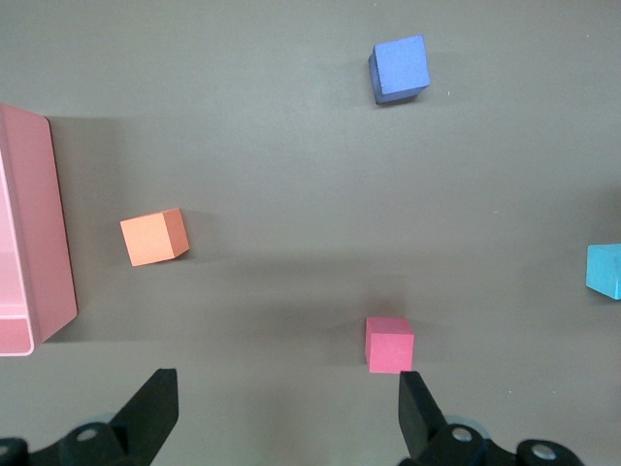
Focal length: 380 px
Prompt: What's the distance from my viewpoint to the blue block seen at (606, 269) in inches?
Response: 20.2 in

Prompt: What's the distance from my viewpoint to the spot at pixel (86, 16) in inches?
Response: 19.8 in

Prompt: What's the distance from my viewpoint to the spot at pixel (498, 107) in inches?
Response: 20.1 in

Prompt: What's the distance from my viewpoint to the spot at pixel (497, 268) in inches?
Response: 21.7 in

